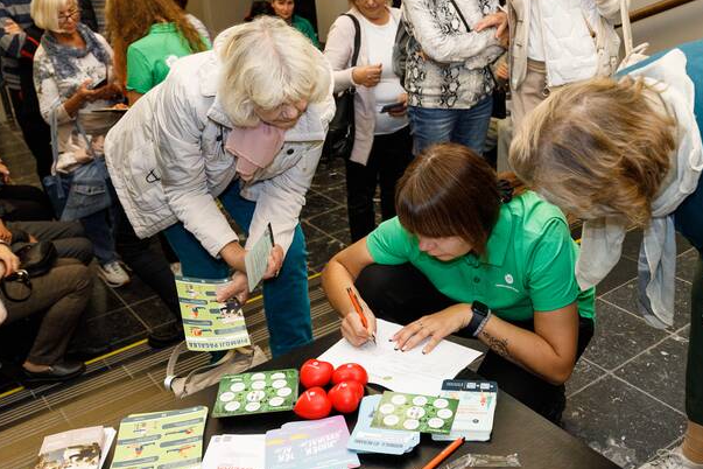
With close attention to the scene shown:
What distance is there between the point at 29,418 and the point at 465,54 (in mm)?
2041

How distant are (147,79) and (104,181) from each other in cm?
76

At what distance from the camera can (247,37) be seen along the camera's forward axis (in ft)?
6.45

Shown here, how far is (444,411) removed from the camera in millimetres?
1578

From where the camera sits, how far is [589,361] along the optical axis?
2.75 m

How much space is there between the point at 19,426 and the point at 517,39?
7.51ft

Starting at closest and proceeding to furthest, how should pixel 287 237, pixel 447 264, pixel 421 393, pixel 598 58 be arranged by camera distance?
pixel 421 393 < pixel 447 264 < pixel 287 237 < pixel 598 58

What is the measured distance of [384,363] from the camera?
1.79 m

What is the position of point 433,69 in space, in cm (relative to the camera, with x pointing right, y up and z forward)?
(32, 64, 312)

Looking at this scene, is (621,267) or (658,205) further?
(621,267)

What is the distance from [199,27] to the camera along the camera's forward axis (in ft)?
10.4

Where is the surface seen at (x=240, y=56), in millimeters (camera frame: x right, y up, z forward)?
(-261, 426, 1963)

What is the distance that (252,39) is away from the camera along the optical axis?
77.3 inches

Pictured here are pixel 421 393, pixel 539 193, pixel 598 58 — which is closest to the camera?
pixel 539 193

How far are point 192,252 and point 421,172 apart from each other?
3.44 feet

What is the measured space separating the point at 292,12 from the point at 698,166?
12.1 ft

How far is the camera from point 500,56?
10.5ft

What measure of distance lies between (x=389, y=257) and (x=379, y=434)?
669 mm

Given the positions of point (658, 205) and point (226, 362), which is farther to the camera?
point (226, 362)

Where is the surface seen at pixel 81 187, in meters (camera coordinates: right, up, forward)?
(-1.11, 0.20, 3.48)

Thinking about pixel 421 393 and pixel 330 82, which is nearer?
pixel 421 393

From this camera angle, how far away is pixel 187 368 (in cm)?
315

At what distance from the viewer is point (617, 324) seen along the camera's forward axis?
9.66 ft
